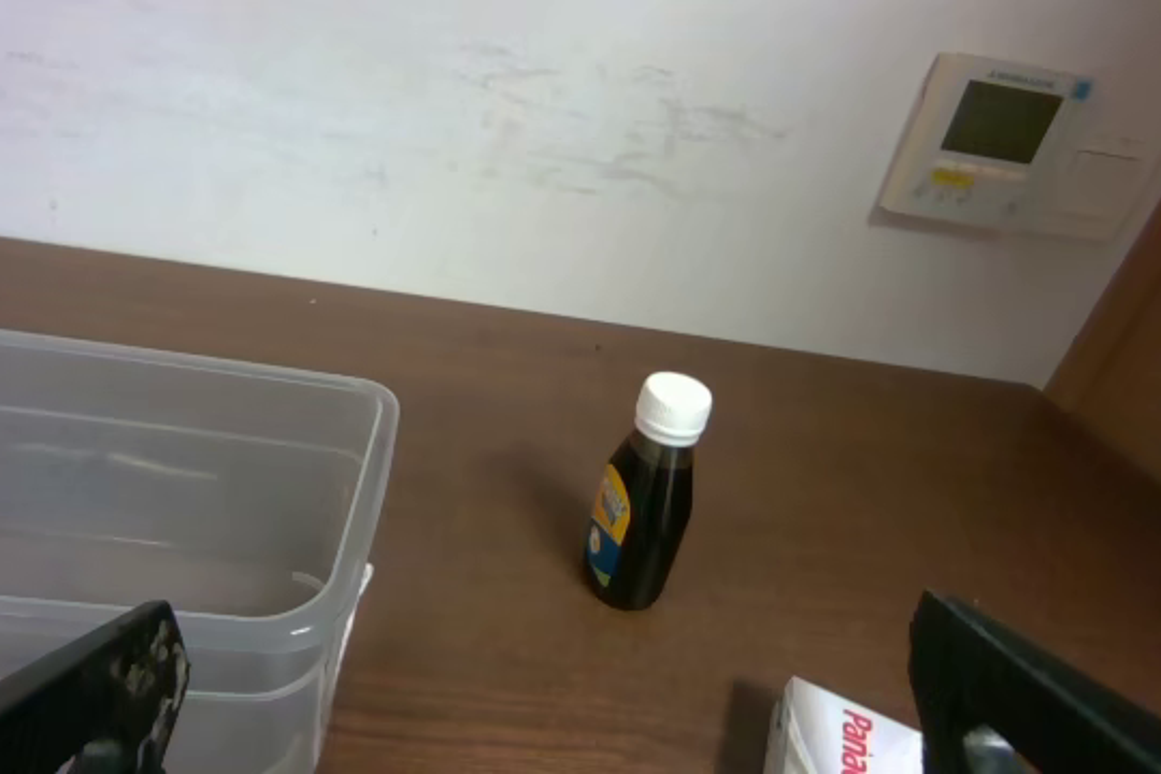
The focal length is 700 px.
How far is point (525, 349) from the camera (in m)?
0.575
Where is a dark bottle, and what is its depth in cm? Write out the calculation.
Location: (643, 497)
Edge pixels: (605, 476), (688, 504)
Size in pixels = √((688 - 605)² + (504 - 476)²) = 88 px
True size ≈ 3.9 cm
Distance from the camera = focal length × true size / size in pixels = 700 × 3.9 / 88 = 31.0 cm
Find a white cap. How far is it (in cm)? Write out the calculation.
Location: (678, 398)
Edge pixels: (639, 397), (706, 420)
Size in pixels = √((706 - 639)² + (420 - 397)²) = 71 px
True size ≈ 2.9 cm
Distance from the camera = focal length × true size / size in pixels = 700 × 2.9 / 71 = 28.6 cm
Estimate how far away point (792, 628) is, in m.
0.346
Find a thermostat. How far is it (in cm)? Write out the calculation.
Location: (992, 158)
Edge pixels: (1003, 228), (1034, 68)
Size in pixels = √((1034 - 1003)² + (228 - 68)²) = 163 px
True size ≈ 13.3 cm
Distance from the camera = focal length × true size / size in pixels = 700 × 13.3 / 163 = 57.1 cm
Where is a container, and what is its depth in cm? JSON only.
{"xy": [80, 480], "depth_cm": 29.6}
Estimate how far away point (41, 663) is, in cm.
7.1
